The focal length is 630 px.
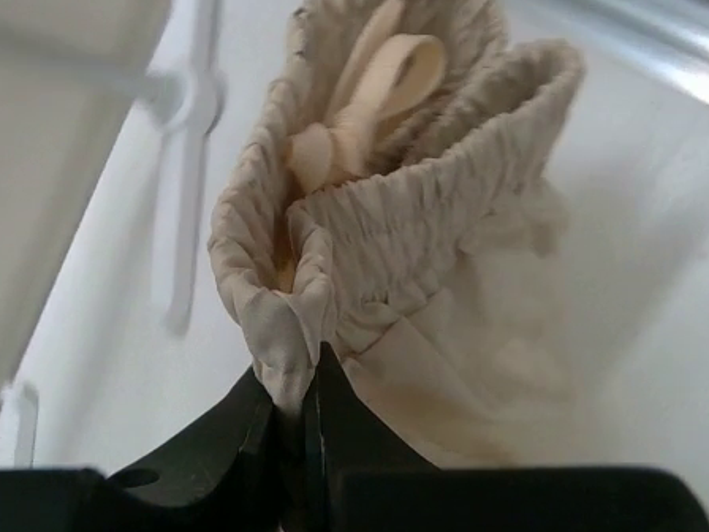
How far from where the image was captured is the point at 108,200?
56.3cm

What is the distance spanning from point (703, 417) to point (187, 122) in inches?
15.31

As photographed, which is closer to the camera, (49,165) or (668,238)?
(668,238)

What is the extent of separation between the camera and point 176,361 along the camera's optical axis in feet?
1.669

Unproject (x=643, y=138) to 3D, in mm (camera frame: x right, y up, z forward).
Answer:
(151, 67, 336)

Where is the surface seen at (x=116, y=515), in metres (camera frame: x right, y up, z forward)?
(-0.013, -0.014, 0.034)

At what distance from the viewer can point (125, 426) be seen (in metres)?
0.540

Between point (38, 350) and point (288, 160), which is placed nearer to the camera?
point (288, 160)

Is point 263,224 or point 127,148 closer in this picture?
point 263,224

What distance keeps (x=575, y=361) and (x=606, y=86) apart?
0.151 metres

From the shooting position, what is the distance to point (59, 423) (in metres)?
0.592

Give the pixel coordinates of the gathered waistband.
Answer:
(398, 163)

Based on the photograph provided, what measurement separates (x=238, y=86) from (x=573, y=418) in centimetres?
33.5

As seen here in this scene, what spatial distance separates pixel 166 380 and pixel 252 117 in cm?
22.6

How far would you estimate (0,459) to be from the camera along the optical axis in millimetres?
656

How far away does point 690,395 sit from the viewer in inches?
12.62

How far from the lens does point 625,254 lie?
0.339m

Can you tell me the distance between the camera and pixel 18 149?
511mm
